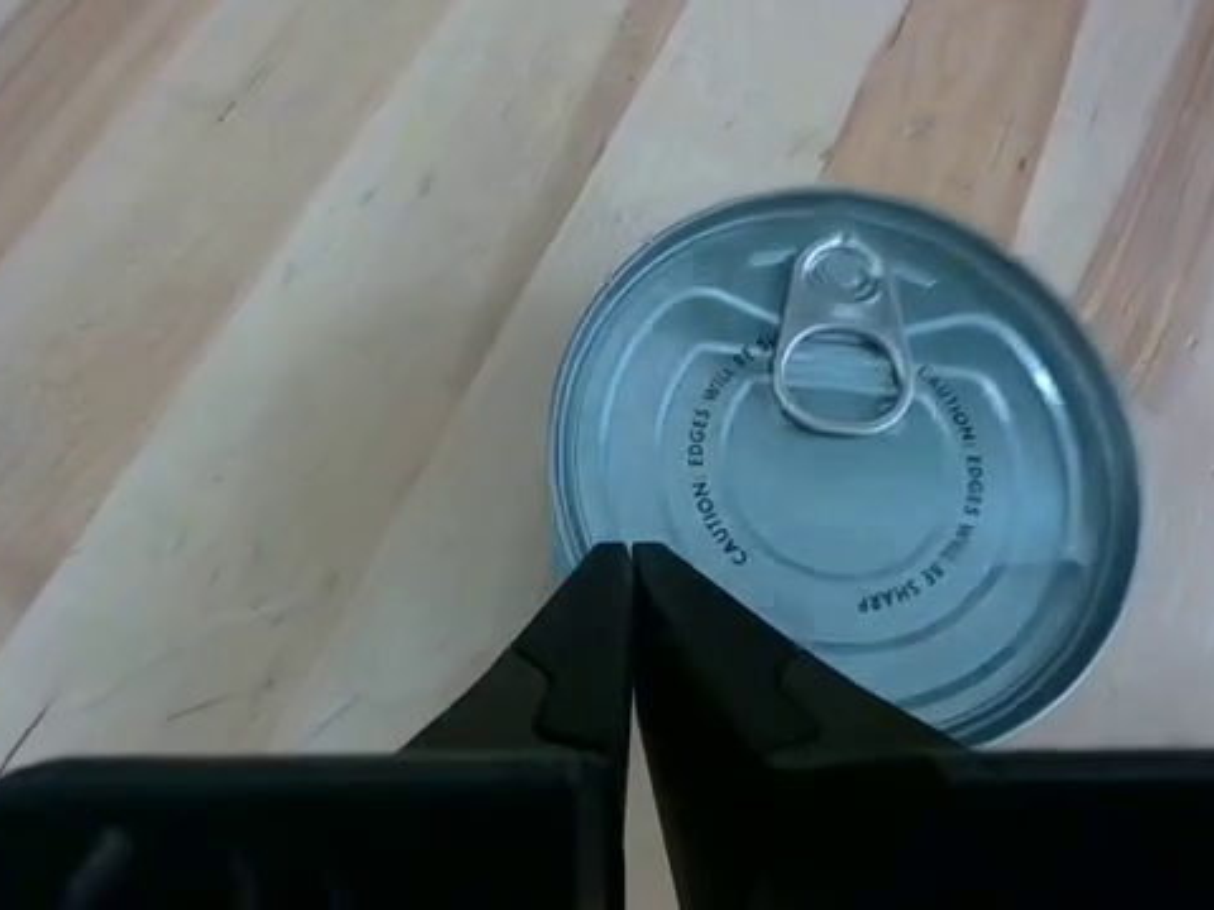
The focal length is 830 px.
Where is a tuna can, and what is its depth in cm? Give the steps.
Pixel: (838, 420)
Opposite edges: (585, 317), (1133, 558)
Apparent span = sqrt((1133 - 585)^2 + (558 - 317)^2) = 599 px
True span ≈ 8.2 cm
Depth = focal length * true span / apparent span = 830 * 8.2 / 599 = 11.4 cm
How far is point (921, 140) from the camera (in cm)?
16.9
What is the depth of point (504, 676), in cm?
6.9
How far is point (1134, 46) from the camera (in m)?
0.182
